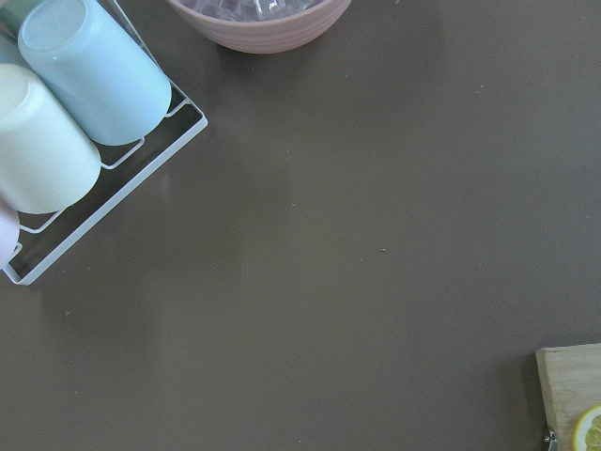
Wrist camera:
point (586, 119) camera range ... 43.7 cm
point (238, 349) depth estimate ... 42.1 cm
point (63, 404) depth from viewpoint ... 42.6 cm
